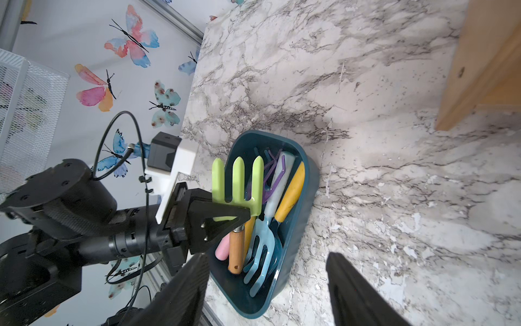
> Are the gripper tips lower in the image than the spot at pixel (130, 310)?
No.
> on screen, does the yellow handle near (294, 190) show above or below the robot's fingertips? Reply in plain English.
The yellow handle near (294, 190) appears above the robot's fingertips in the image.
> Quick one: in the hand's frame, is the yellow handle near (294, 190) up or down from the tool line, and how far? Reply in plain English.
For the arm to point straight at the yellow handle near (294, 190), its up/down shift in gripper coordinates is 0.065 meters down.
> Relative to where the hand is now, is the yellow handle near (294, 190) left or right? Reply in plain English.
With respect to the fingers, the yellow handle near (294, 190) is located on the right.
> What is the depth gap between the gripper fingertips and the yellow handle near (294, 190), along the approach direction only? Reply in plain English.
The along-axis distance from the fingertips to the yellow handle near (294, 190) works out to 0.157 meters.
